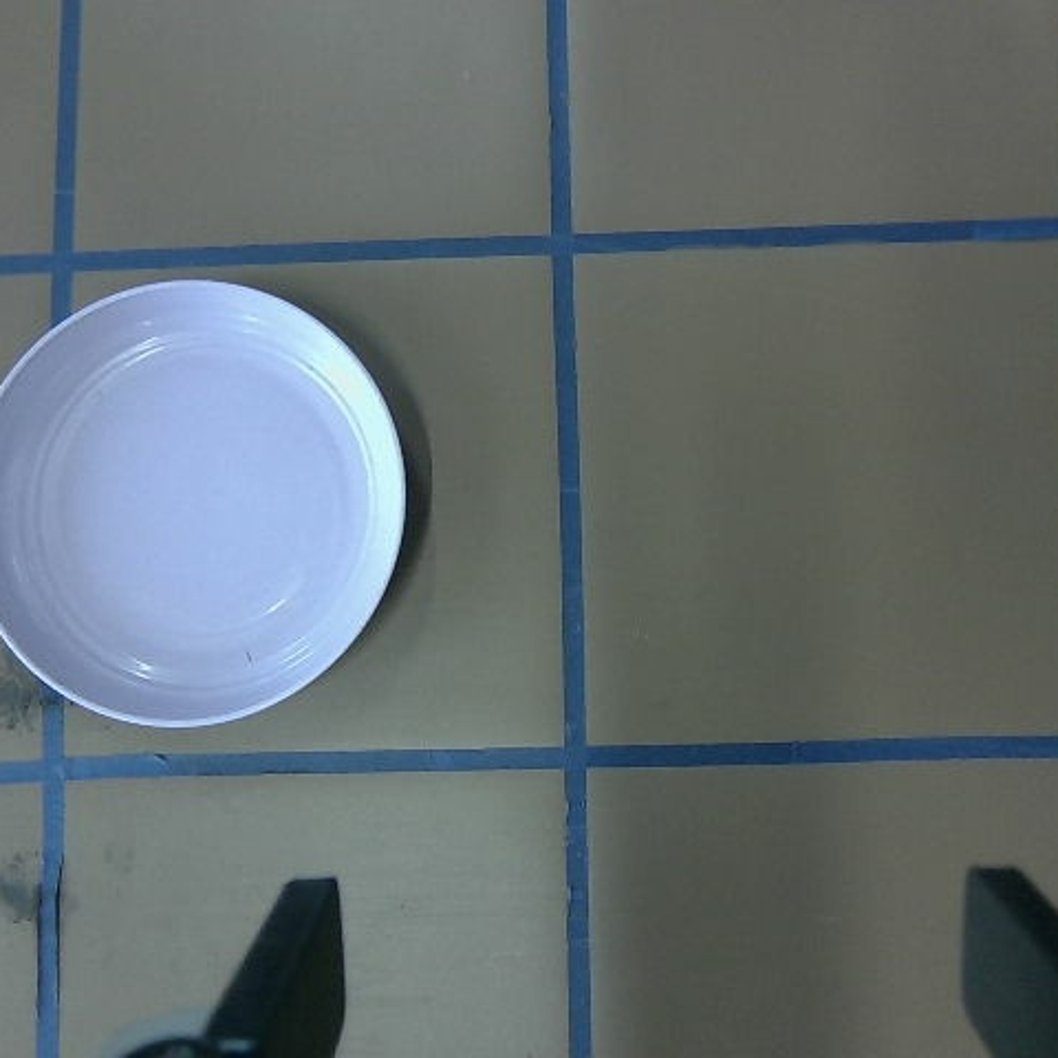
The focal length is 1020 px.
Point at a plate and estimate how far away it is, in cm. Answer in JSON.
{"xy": [186, 486], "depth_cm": 47.1}
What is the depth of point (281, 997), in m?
0.114
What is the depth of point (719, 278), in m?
0.474
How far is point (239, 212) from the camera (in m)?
0.485
